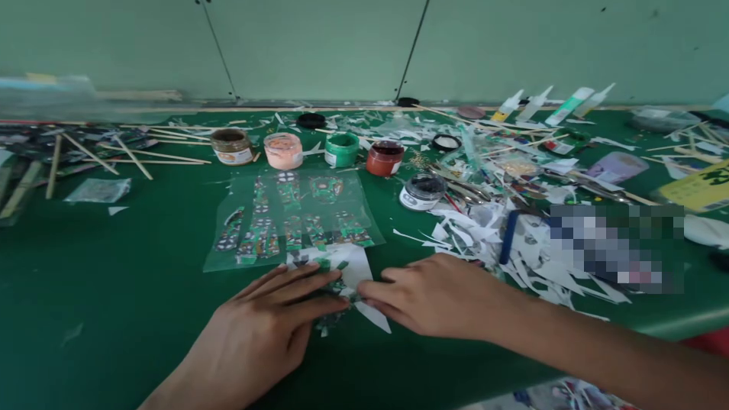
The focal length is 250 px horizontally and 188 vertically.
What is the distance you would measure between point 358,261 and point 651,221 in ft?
1.512

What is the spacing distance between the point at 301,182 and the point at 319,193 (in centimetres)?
3.7

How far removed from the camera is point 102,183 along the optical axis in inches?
12.35

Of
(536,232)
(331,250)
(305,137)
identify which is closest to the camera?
(331,250)

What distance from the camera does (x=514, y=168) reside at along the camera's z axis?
1.484ft

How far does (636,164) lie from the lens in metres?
0.426

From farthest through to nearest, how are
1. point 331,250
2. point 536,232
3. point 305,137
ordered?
point 305,137
point 536,232
point 331,250

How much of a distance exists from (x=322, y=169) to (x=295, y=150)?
0.056 metres

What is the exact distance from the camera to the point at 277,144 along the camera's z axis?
14.73 inches

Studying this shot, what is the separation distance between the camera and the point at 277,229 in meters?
0.301

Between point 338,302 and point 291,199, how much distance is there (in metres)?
0.184

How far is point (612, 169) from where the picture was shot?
0.436m

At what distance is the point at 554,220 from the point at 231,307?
427mm

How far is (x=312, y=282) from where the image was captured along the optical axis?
238mm

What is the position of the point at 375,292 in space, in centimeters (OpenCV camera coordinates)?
(0.9, 10.3, 22.7)

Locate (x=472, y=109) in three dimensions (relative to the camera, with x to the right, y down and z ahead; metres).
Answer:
(0.263, -0.314, 0.611)

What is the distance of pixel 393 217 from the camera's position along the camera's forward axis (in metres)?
0.339

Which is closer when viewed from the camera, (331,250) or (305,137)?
(331,250)

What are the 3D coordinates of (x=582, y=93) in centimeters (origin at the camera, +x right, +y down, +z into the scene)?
(46.4, -31.7, 54.2)

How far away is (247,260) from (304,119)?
0.379 metres

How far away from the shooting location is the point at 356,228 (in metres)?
0.315

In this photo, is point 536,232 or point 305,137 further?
point 305,137
